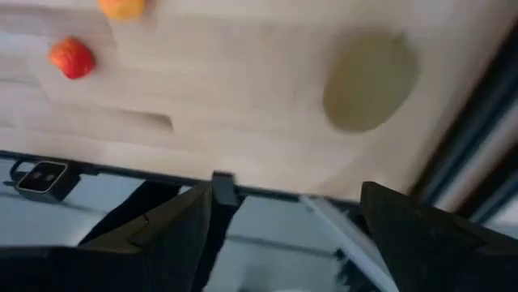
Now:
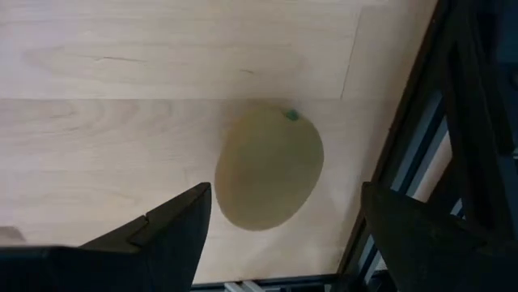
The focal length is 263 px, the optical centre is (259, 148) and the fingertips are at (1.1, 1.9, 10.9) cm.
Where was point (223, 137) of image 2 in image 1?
[335, 61]
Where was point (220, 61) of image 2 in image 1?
out of view
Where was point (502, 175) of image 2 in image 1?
out of view
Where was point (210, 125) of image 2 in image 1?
[327, 49]
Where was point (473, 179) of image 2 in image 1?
out of view
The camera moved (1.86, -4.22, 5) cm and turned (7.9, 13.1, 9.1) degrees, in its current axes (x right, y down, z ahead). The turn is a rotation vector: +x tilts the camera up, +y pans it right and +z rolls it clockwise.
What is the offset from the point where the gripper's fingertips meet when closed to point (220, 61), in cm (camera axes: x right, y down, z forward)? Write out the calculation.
Match in image 1: out of view, so can't triangulate
Depth ≈ 14.0 cm
Right of the camera = (x − centre x) × depth / focal length = (220 − 259) × 14.0 / 263 = -2.1 cm
Down from the camera = (y − centre y) × depth / focal length = (61 − 148) × 14.0 / 263 = -4.6 cm
From the fingertips = (right, down, depth) − fingertips = (-2.1, -4.6, 14.0) − (1.1, 1.9, 10.9) = (-3.2, -6.5, 3.1) cm
Between the fingers? no
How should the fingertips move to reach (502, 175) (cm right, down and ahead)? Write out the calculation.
Match in image 1: out of view, so can't triangulate
Depth ≈ 11.0 cm
Right of the camera ≈ 10.3 cm
Down from the camera ≈ 1.2 cm
From the fingertips = (right, down, depth) − fingertips = (10.3, 1.2, 11.0) − (1.1, 1.9, 10.9) = (9.2, -0.7, 0.1) cm
Between the fingers? no
